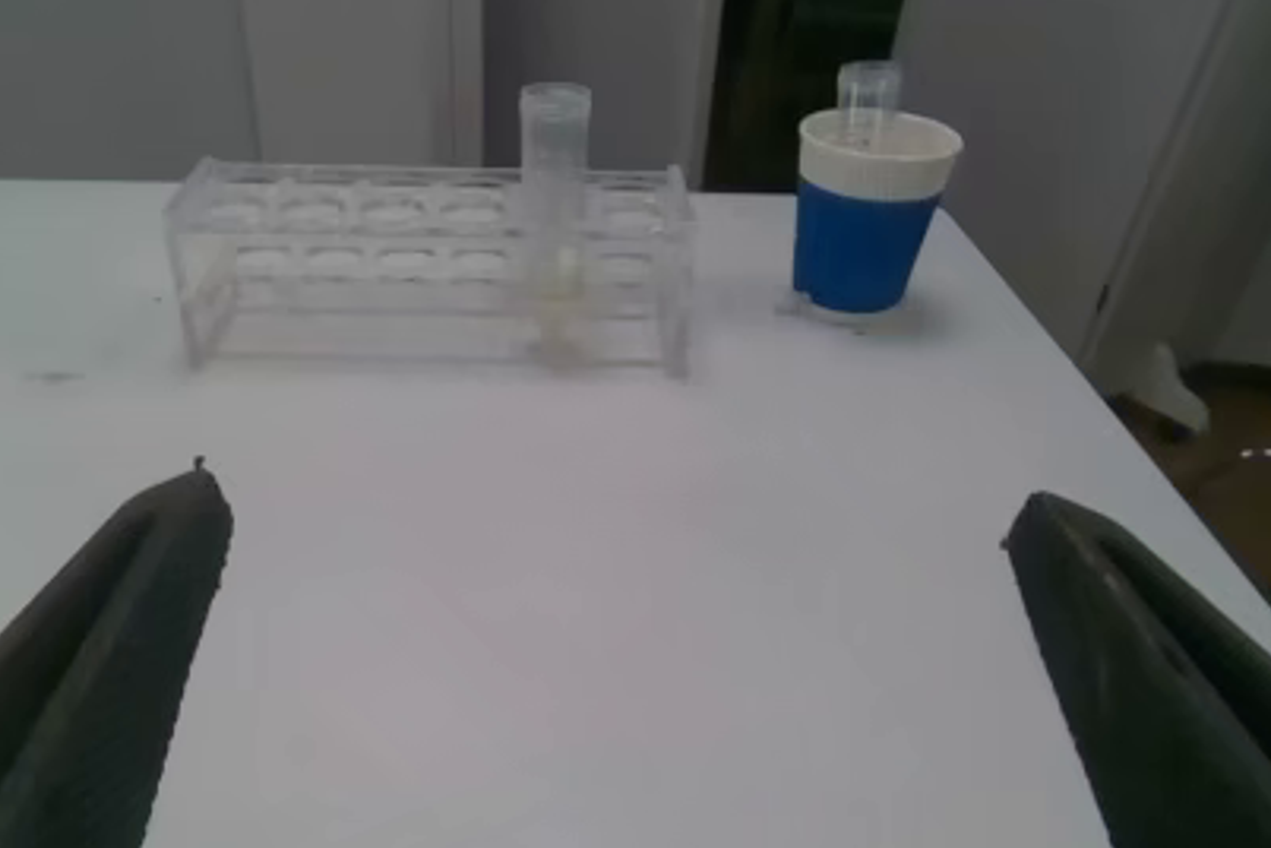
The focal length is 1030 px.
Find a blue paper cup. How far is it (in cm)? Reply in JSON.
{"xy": [867, 188], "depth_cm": 48.7}
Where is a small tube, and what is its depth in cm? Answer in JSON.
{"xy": [551, 102], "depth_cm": 44.1}
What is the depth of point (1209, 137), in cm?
145.2
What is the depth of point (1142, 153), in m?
1.438
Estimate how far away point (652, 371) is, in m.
0.493
